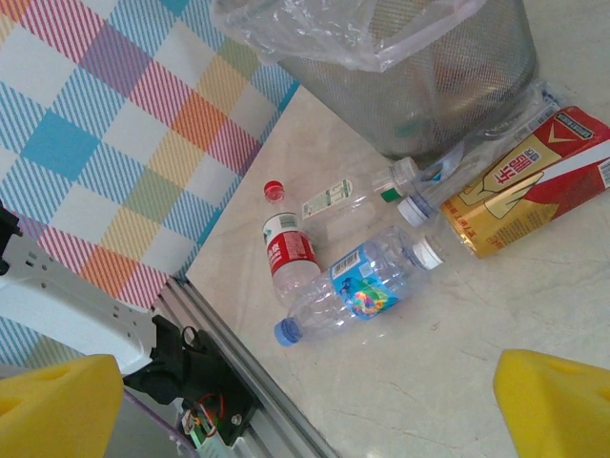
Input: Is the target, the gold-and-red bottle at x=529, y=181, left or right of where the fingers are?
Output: right
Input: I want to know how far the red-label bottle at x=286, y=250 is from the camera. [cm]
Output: approximately 48.2 cm
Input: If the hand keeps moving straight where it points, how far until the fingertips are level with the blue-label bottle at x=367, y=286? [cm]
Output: approximately 23.9 cm
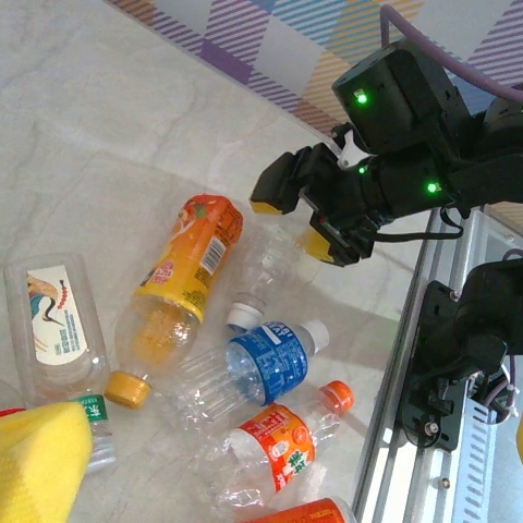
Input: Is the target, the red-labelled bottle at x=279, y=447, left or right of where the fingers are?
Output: left
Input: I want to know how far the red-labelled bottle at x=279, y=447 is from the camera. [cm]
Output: approximately 32.2 cm
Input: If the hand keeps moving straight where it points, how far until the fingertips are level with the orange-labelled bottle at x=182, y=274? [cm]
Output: approximately 25.2 cm
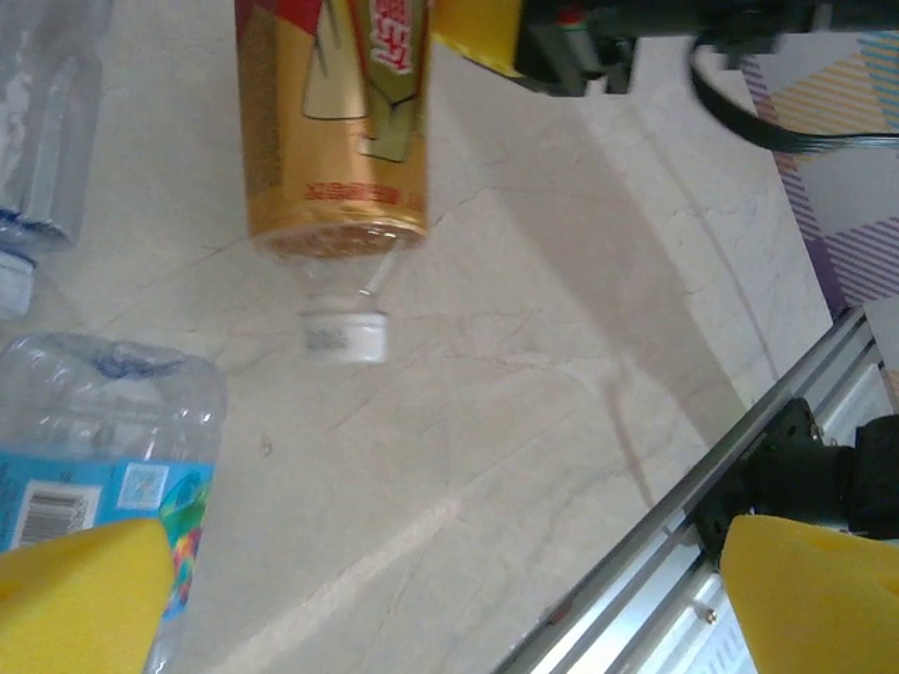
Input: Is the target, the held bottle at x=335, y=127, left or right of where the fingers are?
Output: left
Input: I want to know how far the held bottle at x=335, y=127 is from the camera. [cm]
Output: approximately 17.3 cm
